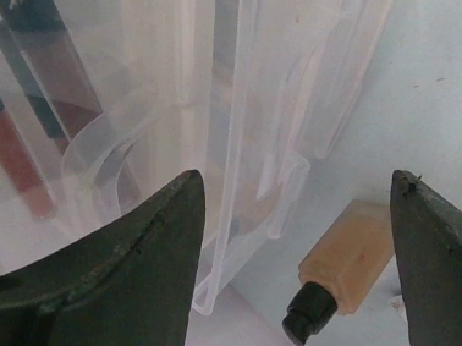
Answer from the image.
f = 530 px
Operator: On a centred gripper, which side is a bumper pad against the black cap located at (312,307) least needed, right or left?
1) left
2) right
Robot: 1
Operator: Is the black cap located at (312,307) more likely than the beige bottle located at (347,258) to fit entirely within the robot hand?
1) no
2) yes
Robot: 2
